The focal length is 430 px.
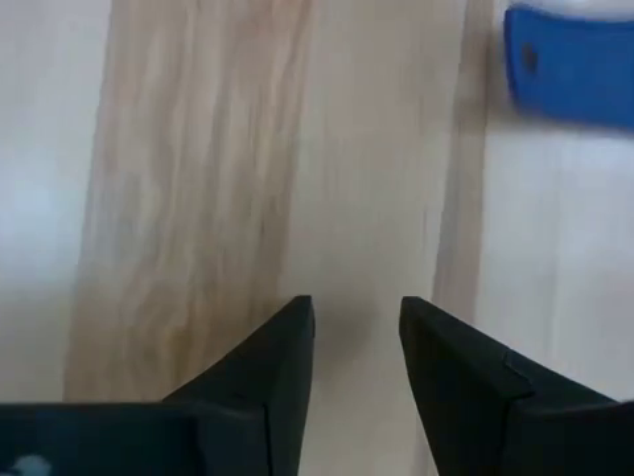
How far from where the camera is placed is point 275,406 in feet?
0.20

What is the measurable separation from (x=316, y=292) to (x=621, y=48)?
4.67 inches

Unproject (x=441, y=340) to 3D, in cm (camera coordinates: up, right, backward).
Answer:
(-1.9, 2.3, -7.9)

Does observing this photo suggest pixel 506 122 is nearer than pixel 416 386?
No

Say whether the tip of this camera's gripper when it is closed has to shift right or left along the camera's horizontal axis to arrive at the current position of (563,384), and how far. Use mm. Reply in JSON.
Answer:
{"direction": "right", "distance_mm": 27}

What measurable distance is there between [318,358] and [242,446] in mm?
64

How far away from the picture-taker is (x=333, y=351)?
108 mm

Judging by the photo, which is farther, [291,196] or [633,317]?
[633,317]

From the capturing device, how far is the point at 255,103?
106 millimetres

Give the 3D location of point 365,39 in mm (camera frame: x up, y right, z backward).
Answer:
(51, 12, -110)

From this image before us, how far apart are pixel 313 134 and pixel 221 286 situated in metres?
0.04

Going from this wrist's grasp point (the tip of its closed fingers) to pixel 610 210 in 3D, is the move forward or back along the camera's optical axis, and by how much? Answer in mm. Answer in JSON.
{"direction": "forward", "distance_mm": 24}

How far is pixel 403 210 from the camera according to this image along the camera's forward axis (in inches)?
4.46

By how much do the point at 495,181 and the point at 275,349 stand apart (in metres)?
0.08

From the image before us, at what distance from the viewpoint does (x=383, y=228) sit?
11.1 centimetres

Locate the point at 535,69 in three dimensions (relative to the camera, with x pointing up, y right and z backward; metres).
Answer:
(0.047, 0.062, -0.120)

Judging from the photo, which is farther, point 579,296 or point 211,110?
point 579,296

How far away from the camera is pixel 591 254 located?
13.2cm

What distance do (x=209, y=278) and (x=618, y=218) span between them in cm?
12.6

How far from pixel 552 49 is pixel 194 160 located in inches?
4.13

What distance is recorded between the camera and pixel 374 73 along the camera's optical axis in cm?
11.1

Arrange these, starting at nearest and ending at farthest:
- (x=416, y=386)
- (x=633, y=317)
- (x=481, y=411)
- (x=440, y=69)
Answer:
(x=481, y=411) → (x=416, y=386) → (x=440, y=69) → (x=633, y=317)

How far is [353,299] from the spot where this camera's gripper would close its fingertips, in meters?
0.004

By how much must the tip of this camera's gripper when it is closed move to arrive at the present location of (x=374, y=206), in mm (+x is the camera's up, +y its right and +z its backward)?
(28, 5, -2)

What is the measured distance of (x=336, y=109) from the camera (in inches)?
4.32

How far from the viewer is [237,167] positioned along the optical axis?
10.5cm

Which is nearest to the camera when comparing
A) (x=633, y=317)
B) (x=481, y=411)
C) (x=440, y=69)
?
(x=481, y=411)
